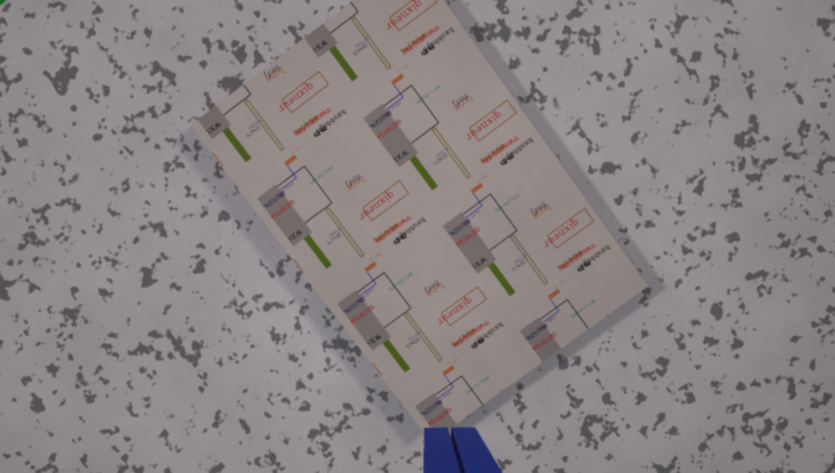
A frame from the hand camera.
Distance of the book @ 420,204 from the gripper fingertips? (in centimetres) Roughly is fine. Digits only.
13
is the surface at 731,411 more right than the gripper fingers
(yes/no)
Yes.
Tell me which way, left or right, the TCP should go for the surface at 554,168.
right
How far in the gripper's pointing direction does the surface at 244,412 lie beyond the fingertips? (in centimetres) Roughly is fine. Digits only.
13
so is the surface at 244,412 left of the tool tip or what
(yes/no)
Yes.
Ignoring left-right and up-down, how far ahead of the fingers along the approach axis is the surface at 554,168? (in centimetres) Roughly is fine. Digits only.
11
